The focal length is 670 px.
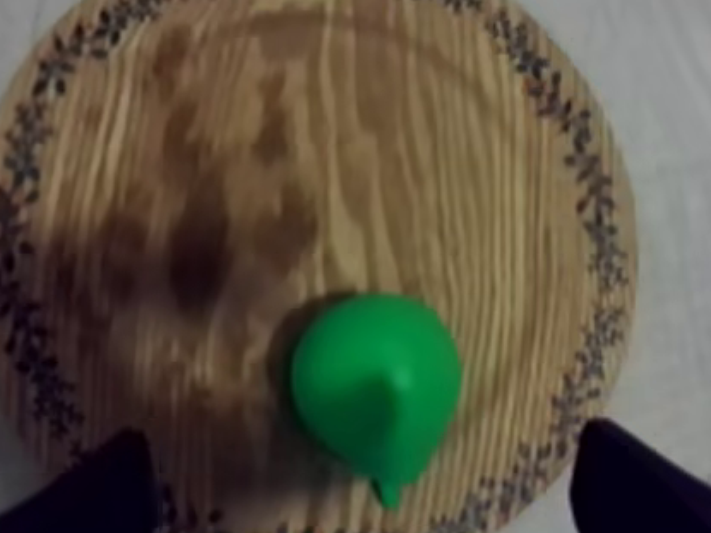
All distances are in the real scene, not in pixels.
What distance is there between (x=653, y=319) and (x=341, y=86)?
0.656 feet

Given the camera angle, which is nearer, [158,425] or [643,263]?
[158,425]

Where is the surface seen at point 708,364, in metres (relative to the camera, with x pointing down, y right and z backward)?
(0.055, 0.196, -0.328)

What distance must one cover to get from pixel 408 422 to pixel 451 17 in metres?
0.20

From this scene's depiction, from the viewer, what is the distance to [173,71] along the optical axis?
0.967 feet

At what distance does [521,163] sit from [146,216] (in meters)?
0.18

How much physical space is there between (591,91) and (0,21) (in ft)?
1.01

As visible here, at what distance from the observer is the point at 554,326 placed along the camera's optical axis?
0.31 m

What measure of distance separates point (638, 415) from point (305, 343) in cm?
17.9

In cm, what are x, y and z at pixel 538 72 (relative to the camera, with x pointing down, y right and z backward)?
(-10.0, 9.5, -32.3)

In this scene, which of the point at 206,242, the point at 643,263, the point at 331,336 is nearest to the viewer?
the point at 331,336

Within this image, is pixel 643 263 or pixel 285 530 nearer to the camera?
pixel 285 530

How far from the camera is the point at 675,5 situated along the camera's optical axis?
1.163ft

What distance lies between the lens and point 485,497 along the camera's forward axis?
291mm

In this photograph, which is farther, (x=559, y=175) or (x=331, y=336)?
(x=559, y=175)

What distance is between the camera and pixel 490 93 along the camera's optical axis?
0.32 meters

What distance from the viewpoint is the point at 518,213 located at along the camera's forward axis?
314 millimetres

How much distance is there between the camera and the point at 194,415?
0.28 metres

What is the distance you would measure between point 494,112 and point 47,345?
23.9 cm

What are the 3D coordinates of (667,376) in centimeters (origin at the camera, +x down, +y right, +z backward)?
(5.9, 16.5, -32.1)

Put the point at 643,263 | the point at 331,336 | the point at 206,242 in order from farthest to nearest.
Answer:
the point at 643,263
the point at 206,242
the point at 331,336

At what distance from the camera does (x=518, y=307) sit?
30.7 cm

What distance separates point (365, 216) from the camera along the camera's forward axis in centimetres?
30.3
